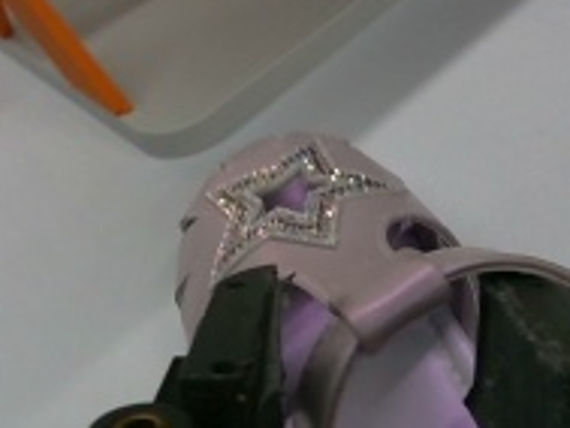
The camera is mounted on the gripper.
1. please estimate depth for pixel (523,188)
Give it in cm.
Approx. 19.9 centimeters.
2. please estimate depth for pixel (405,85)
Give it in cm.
Approx. 24.6 centimeters.
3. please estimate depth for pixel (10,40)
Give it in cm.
Approx. 32.4 centimeters.
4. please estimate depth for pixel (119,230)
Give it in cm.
Approx. 23.3 centimeters.
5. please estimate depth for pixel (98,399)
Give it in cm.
Approx. 18.7 centimeters.
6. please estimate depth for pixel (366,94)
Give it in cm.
Approx. 24.8 centimeters.
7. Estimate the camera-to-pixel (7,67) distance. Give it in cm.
Approx. 33.1 centimeters.
